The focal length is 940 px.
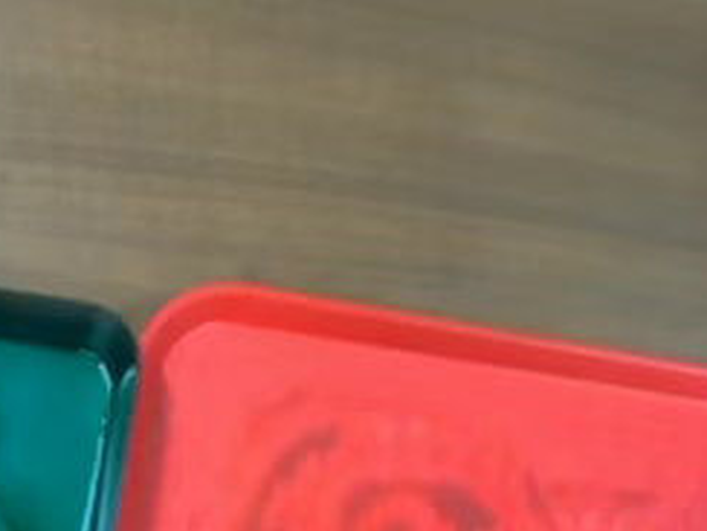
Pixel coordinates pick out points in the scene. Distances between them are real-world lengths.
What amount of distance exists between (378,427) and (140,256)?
0.452 feet

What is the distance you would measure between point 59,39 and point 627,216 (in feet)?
1.098

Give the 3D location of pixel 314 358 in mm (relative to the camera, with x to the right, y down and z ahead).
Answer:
(-19, 43, 450)

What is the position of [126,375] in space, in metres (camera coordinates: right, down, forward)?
(-0.098, 0.047, 0.405)

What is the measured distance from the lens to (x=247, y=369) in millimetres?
437

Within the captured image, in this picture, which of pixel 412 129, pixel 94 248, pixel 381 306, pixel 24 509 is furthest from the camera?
pixel 412 129

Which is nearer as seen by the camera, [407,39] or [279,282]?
[279,282]

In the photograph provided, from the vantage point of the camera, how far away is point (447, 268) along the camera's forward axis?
0.499 meters

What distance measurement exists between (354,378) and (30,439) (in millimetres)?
149

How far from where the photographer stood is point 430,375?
466 millimetres

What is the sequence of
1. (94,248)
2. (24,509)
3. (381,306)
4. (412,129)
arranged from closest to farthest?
(24,509), (94,248), (381,306), (412,129)

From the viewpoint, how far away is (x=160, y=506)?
40.0 cm

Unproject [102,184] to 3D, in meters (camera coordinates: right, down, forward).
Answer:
(-0.123, -0.040, 0.455)

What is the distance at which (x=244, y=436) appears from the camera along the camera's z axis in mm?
424

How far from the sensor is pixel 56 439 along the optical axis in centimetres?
39.5

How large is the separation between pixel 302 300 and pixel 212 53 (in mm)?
155

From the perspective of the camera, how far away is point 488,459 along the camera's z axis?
458mm

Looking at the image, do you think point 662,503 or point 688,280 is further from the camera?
point 688,280

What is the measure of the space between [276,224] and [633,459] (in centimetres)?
21.3

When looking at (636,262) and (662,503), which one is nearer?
(662,503)

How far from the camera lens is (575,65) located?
0.595 m

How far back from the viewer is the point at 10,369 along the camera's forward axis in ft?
1.313

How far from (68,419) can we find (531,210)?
0.276 meters
